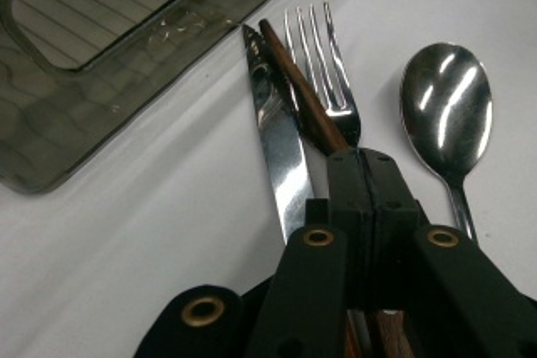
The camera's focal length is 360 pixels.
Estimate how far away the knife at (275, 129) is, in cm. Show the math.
Physical size ≈ 1.5 cm
Endpoints: (259, 134), (296, 125)
Size in pixels = sqrt((296 - 259)^2 + (134 - 125)^2) = 38 px
Distance from the camera = focal length * physical size / size in pixels = 360 * 1.5 / 38 = 14.2 cm
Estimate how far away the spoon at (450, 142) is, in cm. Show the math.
Physical size ≈ 2.7 cm
Endpoints: (411, 142), (485, 142)
Size in pixels = 485 - 411 = 74 px
Distance from the camera = focal length * physical size / size in pixels = 360 * 2.7 / 74 = 13.1 cm
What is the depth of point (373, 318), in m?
0.087
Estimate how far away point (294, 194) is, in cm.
12.4
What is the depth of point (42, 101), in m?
0.109
